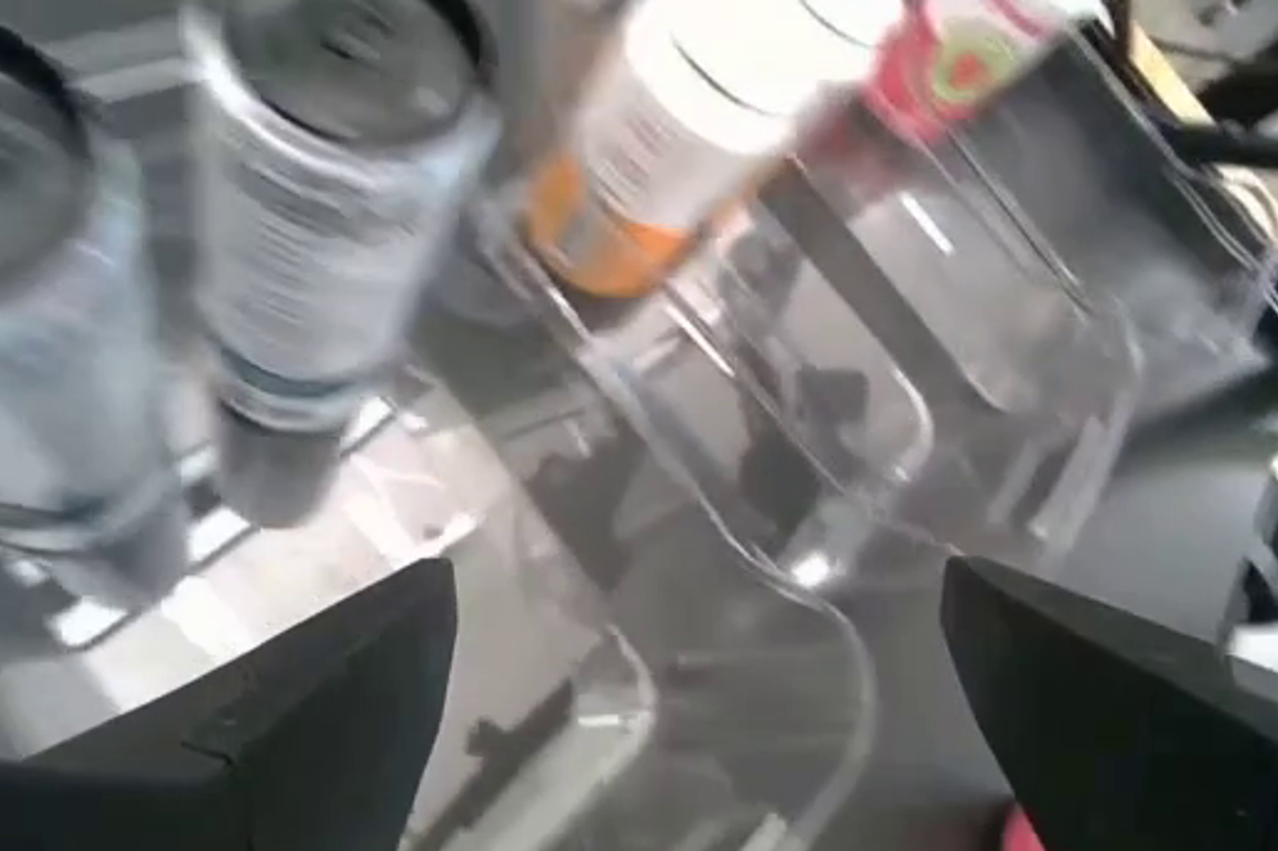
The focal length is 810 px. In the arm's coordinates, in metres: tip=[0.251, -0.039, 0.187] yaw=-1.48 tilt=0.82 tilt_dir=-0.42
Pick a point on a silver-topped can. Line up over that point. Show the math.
Silver-topped can: at (3, 199)
Spot straight below the gripper: (381, 682)
Error right in the picture: about -0.096 m
Error up in the picture: about 0.058 m
Picture right, in the arm's axes = (cos(yaw), sin(yaw)) = (cos(-1.48), sin(-1.48)) = (0.091, -0.996)
Picture up, in the arm's axes = (-sin(yaw), cos(yaw)) = (0.996, 0.091)
Move = error right * picture right + error up * picture up = -0.096 * (0.091, -0.996) + 0.058 * (0.996, 0.091) = (0.049, 0.101) m
New position = tip + move = (0.251, -0.039) + (0.049, 0.101) = (0.300, 0.062) m
Distance to move = sqrt(0.049^2 + 0.101^2) = 0.112 m
Already lined up (within 0.02 m)? 0.112 >= 0.02, so no
